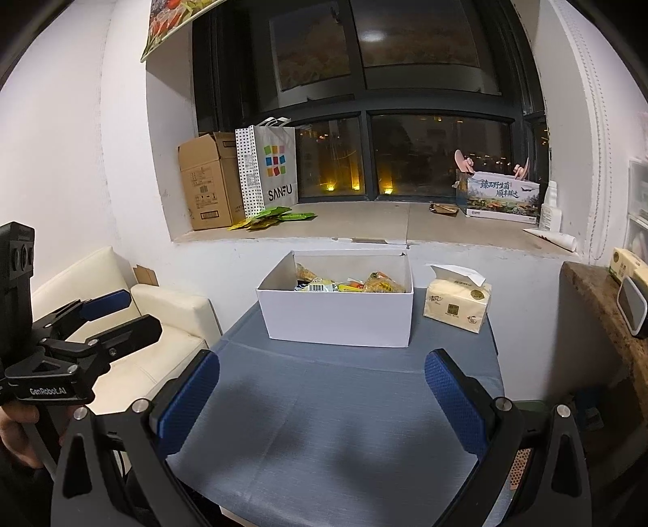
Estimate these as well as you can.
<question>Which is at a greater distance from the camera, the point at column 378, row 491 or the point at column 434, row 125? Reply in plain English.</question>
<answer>Of the point at column 378, row 491 and the point at column 434, row 125, the more distant from the viewpoint is the point at column 434, row 125.</answer>
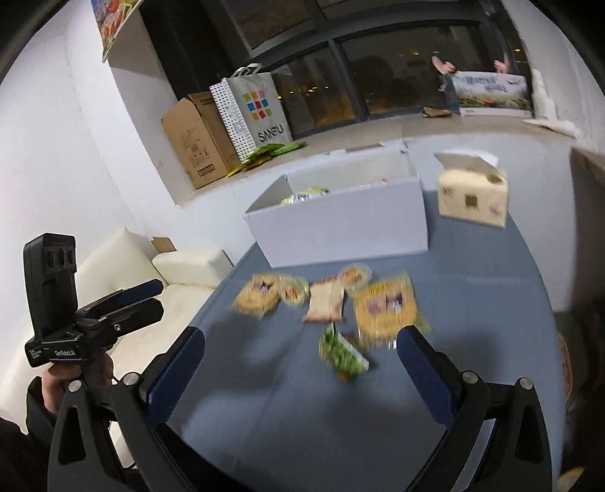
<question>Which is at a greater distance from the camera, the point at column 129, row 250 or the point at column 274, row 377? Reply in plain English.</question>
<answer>Of the point at column 129, row 250 and the point at column 274, row 377, the more distant from the viewpoint is the point at column 129, row 250.</answer>
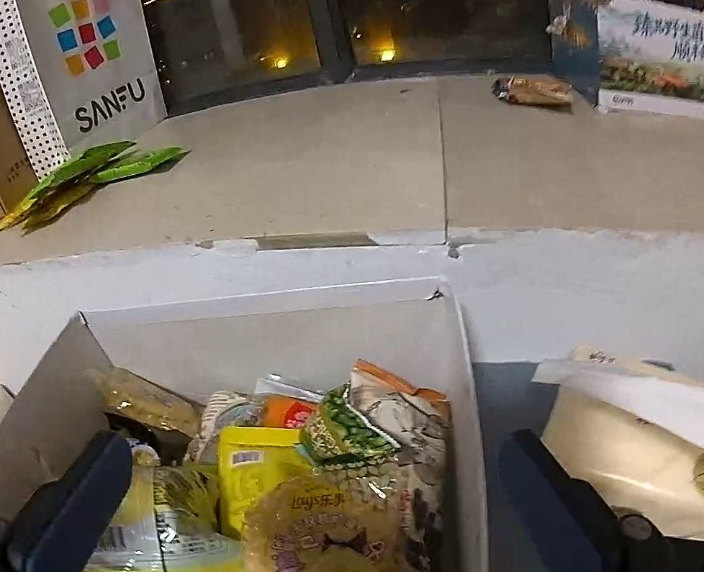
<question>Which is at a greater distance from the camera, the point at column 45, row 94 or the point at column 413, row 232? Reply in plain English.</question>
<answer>Of the point at column 45, row 94 and the point at column 413, row 232, the more distant from the viewpoint is the point at column 45, row 94.</answer>
